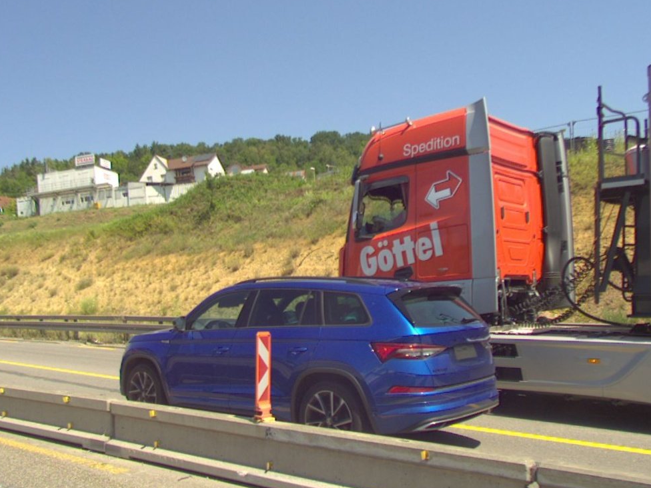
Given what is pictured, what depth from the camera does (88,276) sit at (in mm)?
35277

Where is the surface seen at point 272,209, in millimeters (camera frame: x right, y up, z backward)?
(-2514, 1595, -31215)

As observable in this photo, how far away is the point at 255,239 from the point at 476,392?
23966 millimetres

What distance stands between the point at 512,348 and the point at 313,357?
169 centimetres

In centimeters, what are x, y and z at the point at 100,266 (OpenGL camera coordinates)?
(-1250, -118, -3596)

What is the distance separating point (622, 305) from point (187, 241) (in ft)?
87.5

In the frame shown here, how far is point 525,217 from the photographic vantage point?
26.2ft

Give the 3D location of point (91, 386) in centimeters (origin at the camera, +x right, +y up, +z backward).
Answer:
(-405, -239, -1109)

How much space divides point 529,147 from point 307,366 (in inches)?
152

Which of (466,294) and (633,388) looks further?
(633,388)

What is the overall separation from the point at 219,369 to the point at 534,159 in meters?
4.29

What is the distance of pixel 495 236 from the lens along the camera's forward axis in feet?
27.0

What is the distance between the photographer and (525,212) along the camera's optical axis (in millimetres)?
7999

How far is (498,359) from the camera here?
5.44 m

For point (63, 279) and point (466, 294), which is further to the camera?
point (63, 279)

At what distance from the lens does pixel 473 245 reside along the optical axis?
8.28 meters

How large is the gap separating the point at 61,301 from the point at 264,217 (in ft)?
38.8

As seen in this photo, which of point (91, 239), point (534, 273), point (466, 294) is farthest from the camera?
point (91, 239)

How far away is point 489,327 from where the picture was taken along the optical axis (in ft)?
17.9

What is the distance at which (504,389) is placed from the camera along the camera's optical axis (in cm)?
534

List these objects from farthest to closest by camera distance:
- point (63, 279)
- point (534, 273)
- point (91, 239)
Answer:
point (91, 239) → point (63, 279) → point (534, 273)

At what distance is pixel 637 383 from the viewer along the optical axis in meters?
7.15
